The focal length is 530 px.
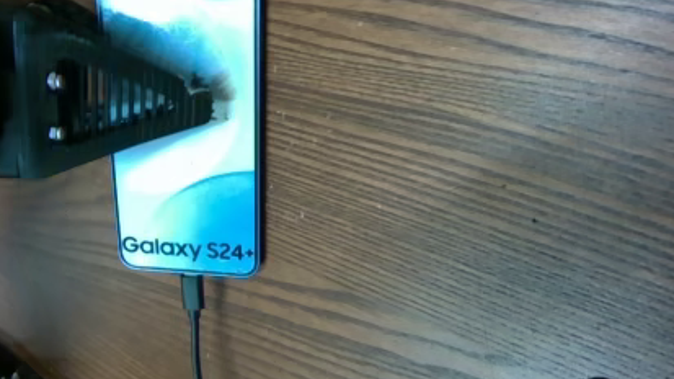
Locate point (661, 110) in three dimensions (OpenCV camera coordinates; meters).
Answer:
(0.102, -0.025, 0.170)

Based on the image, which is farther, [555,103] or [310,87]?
[310,87]

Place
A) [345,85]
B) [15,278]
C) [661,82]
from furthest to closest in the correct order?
[15,278] > [345,85] > [661,82]

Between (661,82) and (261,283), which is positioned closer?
(661,82)

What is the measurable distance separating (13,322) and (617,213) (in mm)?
483

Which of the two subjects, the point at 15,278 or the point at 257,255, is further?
the point at 15,278

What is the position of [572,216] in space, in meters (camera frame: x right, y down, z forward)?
(0.084, 0.010, 0.191)

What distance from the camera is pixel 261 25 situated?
241 mm

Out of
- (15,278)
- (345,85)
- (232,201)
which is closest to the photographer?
(345,85)

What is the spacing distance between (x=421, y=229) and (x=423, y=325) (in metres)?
0.04

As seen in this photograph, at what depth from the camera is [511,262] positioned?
0.21 m

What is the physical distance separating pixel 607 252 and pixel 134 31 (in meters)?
0.22

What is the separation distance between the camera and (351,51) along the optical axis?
0.22 metres

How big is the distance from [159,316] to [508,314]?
22.3 cm

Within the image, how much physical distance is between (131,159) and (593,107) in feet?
0.69

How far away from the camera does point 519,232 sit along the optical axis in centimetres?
20.2

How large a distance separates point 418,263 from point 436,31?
9.5 centimetres

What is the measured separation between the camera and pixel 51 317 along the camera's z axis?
1.364ft

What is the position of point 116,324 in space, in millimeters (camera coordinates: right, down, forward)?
(-155, 95, 365)

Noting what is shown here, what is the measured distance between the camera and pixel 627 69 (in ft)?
0.57

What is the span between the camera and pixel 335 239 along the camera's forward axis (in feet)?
0.81

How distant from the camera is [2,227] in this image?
428mm

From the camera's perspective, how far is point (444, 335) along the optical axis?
228 mm
